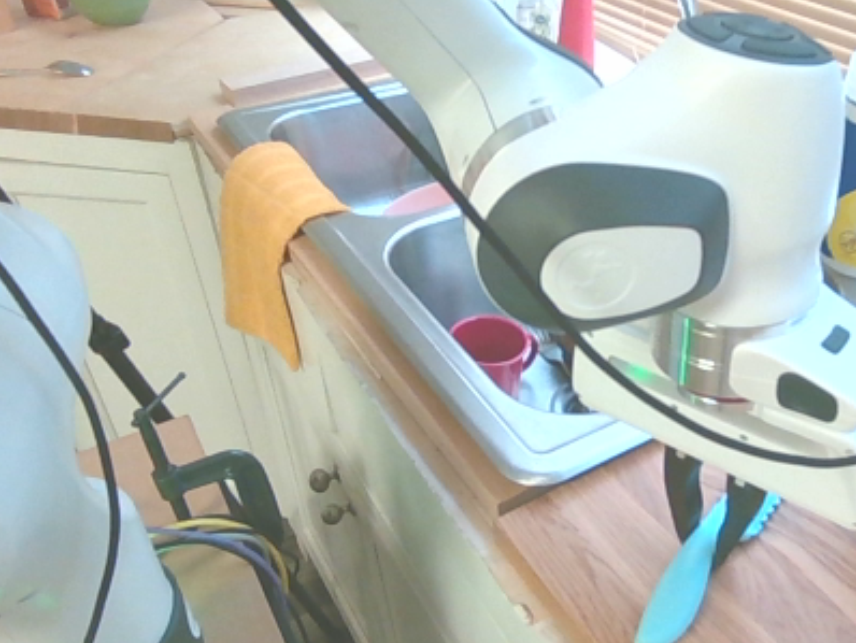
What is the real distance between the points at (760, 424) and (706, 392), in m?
0.037
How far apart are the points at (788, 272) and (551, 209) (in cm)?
12.6
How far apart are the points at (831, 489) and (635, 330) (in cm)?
13.7
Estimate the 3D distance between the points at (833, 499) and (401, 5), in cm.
33.4
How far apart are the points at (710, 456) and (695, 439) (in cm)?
1.3
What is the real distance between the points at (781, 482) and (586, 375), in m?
0.136
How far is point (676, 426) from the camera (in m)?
0.507
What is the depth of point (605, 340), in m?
0.509
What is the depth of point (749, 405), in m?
0.461
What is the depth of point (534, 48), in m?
0.438
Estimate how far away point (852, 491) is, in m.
0.443
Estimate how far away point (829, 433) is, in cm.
42.4
